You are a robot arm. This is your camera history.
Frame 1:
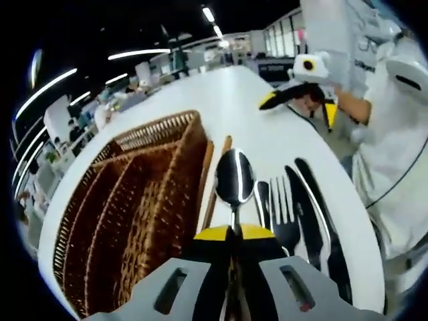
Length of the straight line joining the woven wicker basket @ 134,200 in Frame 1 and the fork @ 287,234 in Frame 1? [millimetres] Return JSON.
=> {"value_mm": 181}
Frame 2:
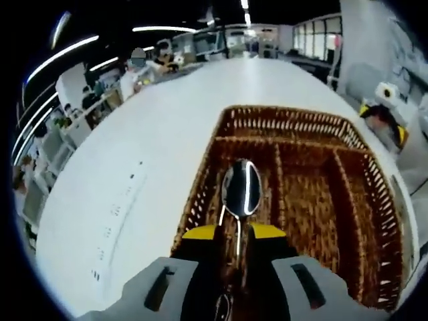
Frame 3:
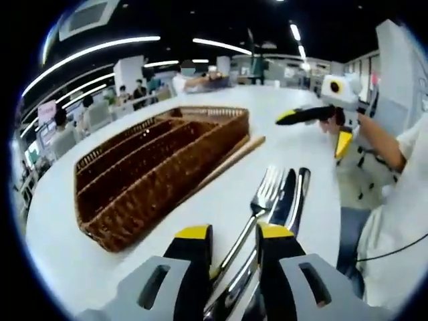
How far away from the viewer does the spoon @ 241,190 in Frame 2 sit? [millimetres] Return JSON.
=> {"value_mm": 135}
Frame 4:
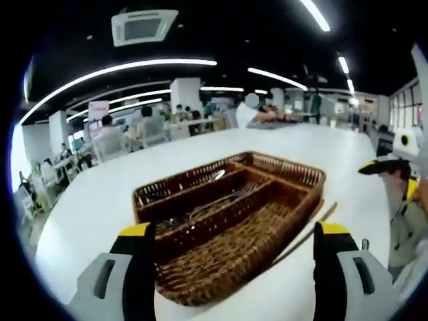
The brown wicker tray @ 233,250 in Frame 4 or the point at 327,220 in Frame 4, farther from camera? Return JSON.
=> {"value": "point at 327,220 in Frame 4"}
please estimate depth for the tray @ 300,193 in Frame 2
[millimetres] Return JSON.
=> {"value_mm": 159}
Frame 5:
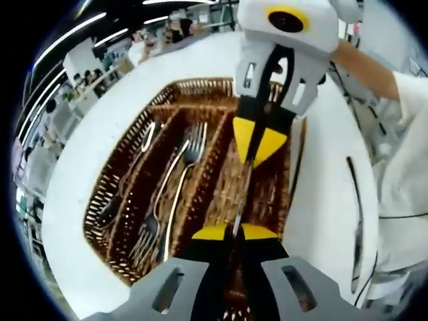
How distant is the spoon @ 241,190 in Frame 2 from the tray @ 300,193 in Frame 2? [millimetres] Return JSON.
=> {"value_mm": 82}
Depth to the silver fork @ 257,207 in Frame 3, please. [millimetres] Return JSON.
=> {"value_mm": 148}
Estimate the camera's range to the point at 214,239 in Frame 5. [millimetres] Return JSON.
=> {"value_mm": 84}
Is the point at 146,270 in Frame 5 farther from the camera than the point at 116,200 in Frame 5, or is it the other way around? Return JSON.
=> {"value": "point at 116,200 in Frame 5"}
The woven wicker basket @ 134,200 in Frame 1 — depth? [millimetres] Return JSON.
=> {"value_mm": 153}
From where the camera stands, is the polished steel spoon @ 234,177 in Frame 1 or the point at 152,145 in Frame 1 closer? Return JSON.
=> {"value": "polished steel spoon @ 234,177 in Frame 1"}
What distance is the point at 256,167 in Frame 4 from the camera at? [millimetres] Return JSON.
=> {"value_mm": 420}
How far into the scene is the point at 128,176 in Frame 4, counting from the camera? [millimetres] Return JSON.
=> {"value_mm": 443}
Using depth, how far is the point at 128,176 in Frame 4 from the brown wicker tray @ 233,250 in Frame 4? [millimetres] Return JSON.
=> {"value_mm": 483}
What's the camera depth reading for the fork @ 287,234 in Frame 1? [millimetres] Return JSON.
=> {"value_mm": 105}
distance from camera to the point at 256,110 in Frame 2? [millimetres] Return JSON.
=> {"value_mm": 233}
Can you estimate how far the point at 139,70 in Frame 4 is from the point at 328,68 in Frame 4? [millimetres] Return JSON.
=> {"value_mm": 5403}
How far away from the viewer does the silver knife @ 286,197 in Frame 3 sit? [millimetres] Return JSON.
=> {"value_mm": 156}
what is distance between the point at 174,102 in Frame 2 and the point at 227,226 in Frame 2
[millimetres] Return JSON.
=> {"value_mm": 434}
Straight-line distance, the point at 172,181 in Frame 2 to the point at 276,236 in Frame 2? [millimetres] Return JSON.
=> {"value_mm": 166}
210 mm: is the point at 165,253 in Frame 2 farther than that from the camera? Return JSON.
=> {"value": false}
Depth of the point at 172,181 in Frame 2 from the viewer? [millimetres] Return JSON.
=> {"value_mm": 201}
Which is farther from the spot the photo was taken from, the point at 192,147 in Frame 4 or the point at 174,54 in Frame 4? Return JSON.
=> {"value": "point at 174,54 in Frame 4"}
